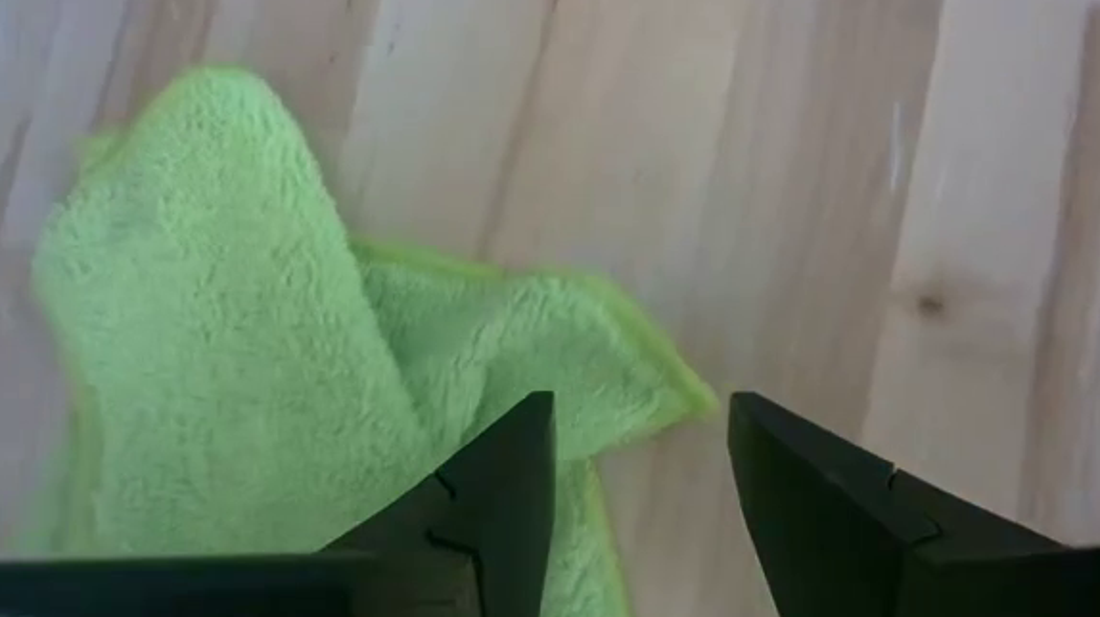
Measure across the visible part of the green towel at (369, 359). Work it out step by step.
Real size ≈ 15.3 cm
Edge pixels: (36, 291), (671, 422)
Size in pixels = √((671 - 36)² + (422 - 291)²) = 648 px
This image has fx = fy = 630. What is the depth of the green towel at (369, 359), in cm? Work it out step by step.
Depth = focal length · real size / size in pixels = 630 · 15.3 / 648 = 14.9 cm
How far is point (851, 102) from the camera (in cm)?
14.2
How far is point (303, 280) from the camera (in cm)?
13.8
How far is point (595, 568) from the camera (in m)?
0.133
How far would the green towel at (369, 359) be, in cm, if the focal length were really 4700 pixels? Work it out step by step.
Depth = focal length · real size / size in pixels = 4700 · 15.3 / 648 = 111.0 cm
